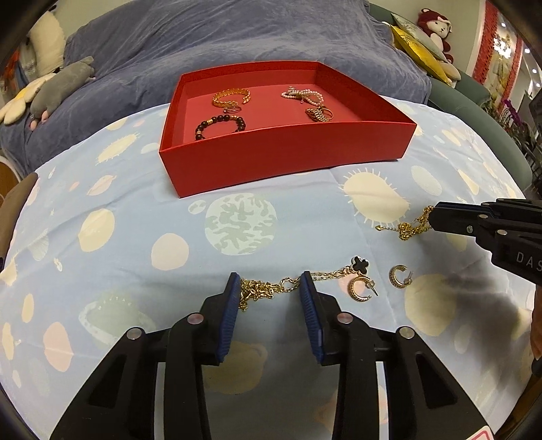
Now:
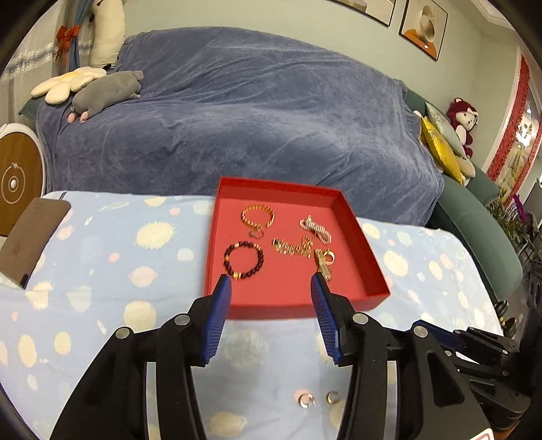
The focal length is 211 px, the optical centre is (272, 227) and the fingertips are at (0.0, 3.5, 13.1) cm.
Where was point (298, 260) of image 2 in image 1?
[288, 115]
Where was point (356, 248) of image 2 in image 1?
[356, 100]
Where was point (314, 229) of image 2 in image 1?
[300, 95]
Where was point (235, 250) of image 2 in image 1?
[209, 126]
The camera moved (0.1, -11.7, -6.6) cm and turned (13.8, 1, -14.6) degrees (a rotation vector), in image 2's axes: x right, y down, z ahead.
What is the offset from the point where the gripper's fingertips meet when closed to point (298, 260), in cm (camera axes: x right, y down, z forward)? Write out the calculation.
In image 1: (288, 115)
Lens distortion: too large to triangulate
Depth by eye ≈ 32.7 cm
Right of the camera ≈ 4.2 cm
Down from the camera ≈ 5.2 cm
From the fingertips = (right, down, depth) − fingertips = (4.2, 5.2, 32.7) − (0.0, 3.5, 13.1) = (4.2, 1.7, 19.6) cm
Between the fingers? no
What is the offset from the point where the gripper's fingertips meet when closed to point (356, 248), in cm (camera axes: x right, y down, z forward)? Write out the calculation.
In image 1: (356, 100)
Lens distortion: too large to triangulate
Depth by eye ≈ 34.3 cm
Right of the camera ≈ 14.5 cm
Down from the camera ≈ 3.6 cm
From the fingertips = (right, down, depth) − fingertips = (14.5, 3.6, 34.3) − (0.0, 3.5, 13.1) = (14.5, 0.1, 21.2) cm
Between the fingers? no
